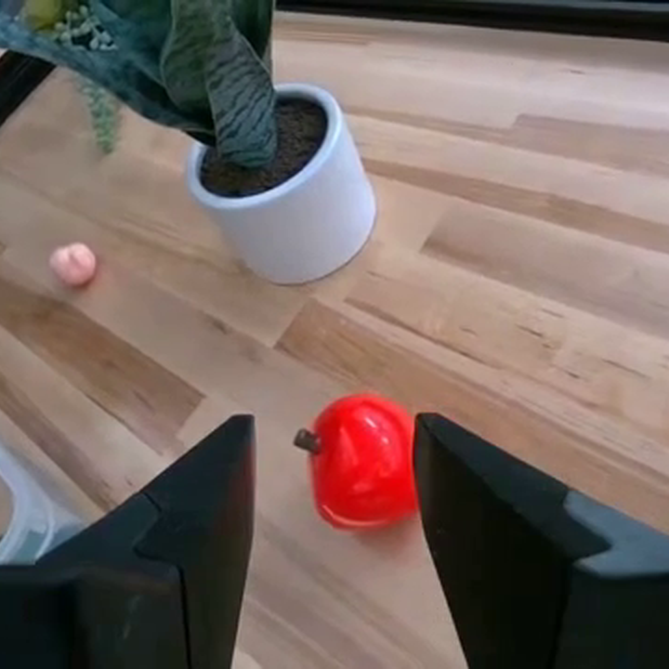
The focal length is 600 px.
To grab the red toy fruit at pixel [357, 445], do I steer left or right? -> right
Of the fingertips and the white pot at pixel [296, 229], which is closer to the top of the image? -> the white pot at pixel [296, 229]
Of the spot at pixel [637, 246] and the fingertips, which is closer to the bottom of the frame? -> the fingertips
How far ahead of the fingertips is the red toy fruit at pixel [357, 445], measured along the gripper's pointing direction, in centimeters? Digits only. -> 12.2
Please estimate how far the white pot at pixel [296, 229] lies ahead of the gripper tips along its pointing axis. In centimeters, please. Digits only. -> 23.5
